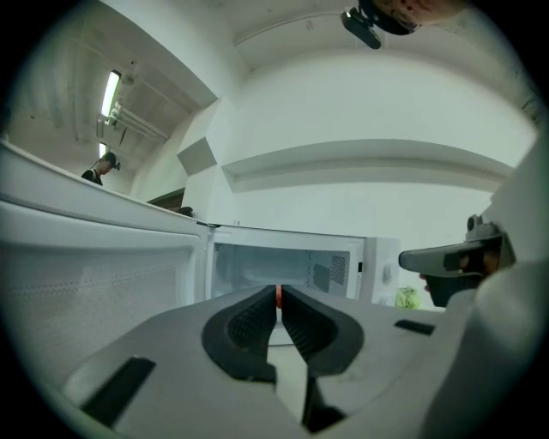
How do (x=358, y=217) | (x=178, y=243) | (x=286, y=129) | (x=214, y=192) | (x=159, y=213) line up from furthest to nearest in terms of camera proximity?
(x=214, y=192), (x=286, y=129), (x=358, y=217), (x=178, y=243), (x=159, y=213)

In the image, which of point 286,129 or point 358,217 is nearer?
point 358,217

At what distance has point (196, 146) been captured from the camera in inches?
30.48

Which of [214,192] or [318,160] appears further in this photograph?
[214,192]

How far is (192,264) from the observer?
164 millimetres

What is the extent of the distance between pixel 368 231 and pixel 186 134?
1550 millimetres

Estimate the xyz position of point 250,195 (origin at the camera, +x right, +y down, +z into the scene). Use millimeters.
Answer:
(-171, -169, 887)

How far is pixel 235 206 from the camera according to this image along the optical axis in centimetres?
93.2

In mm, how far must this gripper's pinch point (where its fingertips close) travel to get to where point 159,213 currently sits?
134

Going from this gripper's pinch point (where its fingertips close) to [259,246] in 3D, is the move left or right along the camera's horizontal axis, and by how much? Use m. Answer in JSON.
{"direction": "left", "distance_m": 0.037}

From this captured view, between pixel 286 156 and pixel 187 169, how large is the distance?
0.861 metres

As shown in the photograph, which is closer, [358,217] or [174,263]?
[174,263]

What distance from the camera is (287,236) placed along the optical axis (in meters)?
0.238

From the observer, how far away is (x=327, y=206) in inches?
25.97

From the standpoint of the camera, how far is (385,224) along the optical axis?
1.703 ft

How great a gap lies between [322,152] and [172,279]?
0.772 metres

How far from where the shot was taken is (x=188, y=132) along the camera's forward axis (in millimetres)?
901

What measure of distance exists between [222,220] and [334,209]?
725mm

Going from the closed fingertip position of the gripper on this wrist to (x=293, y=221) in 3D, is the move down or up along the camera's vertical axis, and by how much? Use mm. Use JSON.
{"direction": "up", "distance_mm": 39}

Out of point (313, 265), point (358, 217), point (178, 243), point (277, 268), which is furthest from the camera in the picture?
point (358, 217)

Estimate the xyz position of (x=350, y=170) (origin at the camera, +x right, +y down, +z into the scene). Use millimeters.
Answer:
(416, -272, 633)

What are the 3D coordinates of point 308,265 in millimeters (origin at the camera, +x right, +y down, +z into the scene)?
(127, 177, 471)

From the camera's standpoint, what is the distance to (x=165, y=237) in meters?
0.107

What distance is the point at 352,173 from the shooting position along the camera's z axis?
24.61 inches

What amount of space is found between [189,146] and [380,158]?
1.278 meters

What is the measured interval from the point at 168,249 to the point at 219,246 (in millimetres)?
140

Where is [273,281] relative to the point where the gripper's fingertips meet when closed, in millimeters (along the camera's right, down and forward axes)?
(-16, 195, 373)
